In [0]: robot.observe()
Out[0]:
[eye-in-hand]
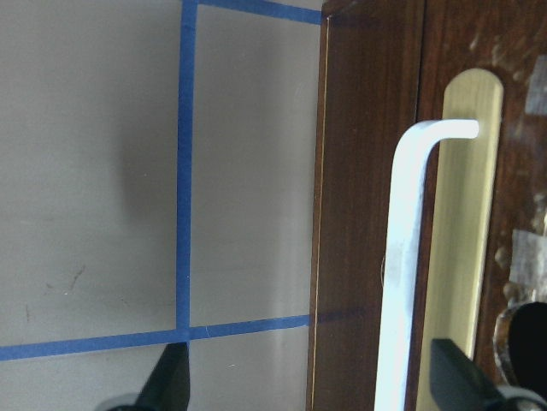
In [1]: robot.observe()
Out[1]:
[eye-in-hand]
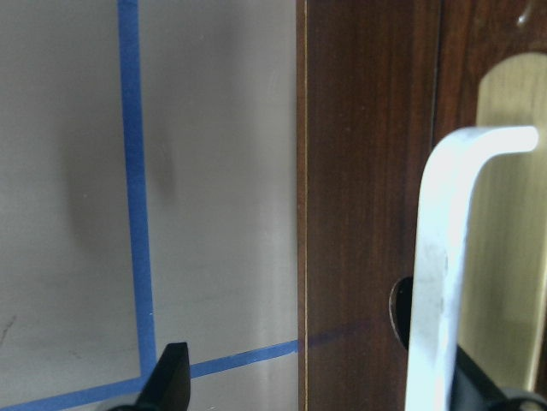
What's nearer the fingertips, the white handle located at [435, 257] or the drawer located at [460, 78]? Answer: the white handle
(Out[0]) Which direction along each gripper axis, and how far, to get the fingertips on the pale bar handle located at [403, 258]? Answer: right by 1.6 inches, up by 1.4 inches, forward by 0.2 inches
